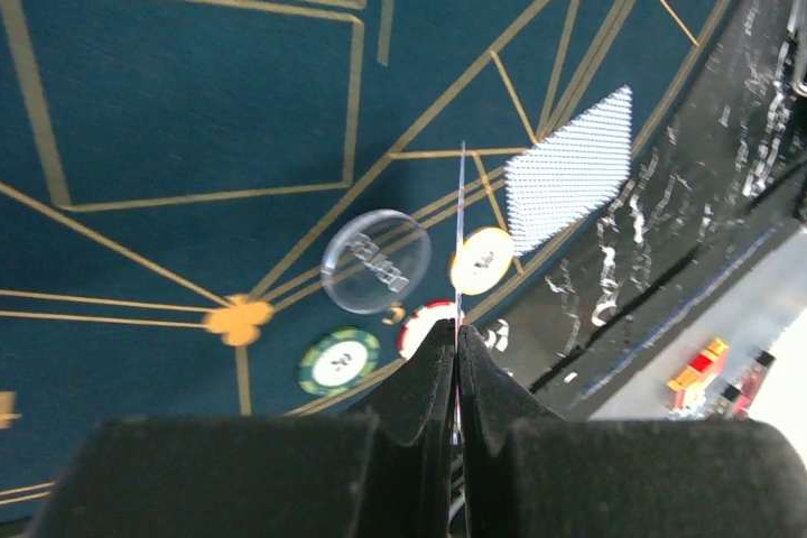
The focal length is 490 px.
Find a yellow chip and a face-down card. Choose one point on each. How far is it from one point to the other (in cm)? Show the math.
Yellow chip: pixel (481, 261), depth ≈ 26.1 cm
Face-down card: pixel (568, 168), depth ≈ 26.8 cm
Gap across the image ≈ 7.1 cm
Depth gap = 26.8 − 26.1 = 0.7 cm
Total distance = √(gap across the image² + depth gap²) = √(7.1² + 0.7²) = 7.1 cm
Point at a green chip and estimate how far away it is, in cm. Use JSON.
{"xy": [335, 361], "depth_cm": 23.4}
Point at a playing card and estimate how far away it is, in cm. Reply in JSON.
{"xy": [461, 224], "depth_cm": 23.9}
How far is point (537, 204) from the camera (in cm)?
26.7
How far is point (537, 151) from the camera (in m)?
0.245
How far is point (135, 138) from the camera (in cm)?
13.9
